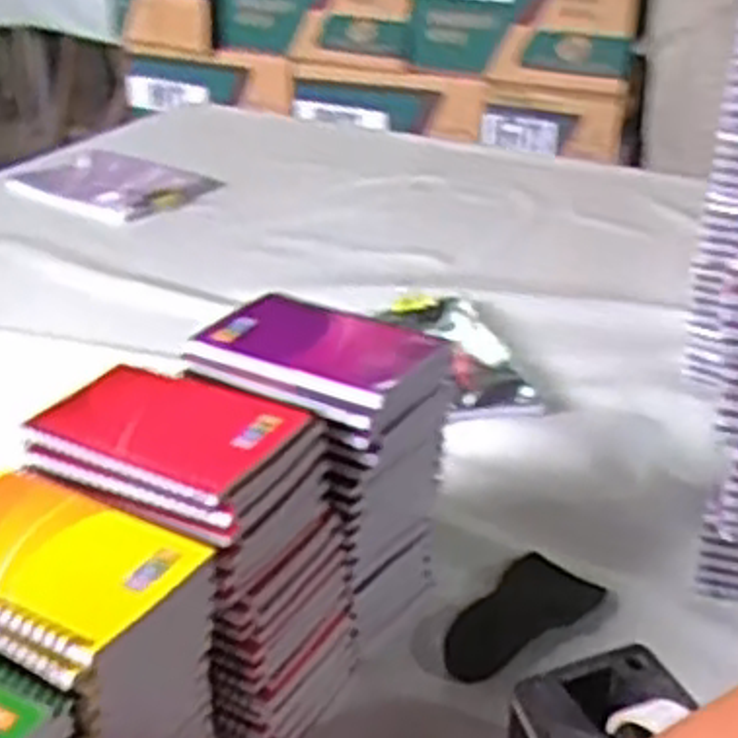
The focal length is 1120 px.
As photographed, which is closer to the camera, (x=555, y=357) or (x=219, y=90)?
(x=555, y=357)

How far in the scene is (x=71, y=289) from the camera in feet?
3.470

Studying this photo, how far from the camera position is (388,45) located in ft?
6.272

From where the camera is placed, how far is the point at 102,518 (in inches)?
20.26

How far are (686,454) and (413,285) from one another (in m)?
0.348

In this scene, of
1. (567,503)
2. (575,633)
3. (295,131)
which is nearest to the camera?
(575,633)

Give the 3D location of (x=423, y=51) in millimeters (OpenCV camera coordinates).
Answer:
(90, -524, 1885)

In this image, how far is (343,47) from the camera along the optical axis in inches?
77.11

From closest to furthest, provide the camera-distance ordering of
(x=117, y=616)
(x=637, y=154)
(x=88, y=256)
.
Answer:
(x=117, y=616), (x=88, y=256), (x=637, y=154)

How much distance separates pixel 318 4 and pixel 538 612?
1460 millimetres

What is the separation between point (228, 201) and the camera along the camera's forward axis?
131.0 cm

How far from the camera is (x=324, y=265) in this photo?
1136mm

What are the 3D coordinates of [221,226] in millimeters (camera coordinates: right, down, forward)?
(-163, -156, 1238)

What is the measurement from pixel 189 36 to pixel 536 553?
147.4 centimetres

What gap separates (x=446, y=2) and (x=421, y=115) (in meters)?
0.274

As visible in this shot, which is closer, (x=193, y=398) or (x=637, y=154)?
(x=193, y=398)

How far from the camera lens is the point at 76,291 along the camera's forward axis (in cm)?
105.7

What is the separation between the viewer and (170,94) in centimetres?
210.1

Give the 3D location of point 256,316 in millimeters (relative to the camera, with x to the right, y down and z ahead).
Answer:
(-65, -30, 644)

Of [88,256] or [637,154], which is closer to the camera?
[88,256]

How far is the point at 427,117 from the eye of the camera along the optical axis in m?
2.059

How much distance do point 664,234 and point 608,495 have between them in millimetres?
520

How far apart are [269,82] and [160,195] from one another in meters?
0.880
